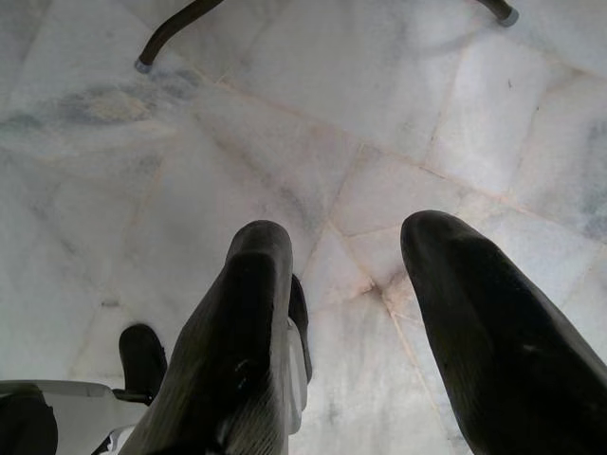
- What depth does the camera see the spot at pixel x=51, y=98 at?
- It's about 70.0 centimeters away.
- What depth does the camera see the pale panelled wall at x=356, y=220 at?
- I can't find the pale panelled wall in this picture.
- Work out how far the spot at pixel x=16, y=306 is from the camera's viewpoint.
- It's about 68.1 centimeters away.
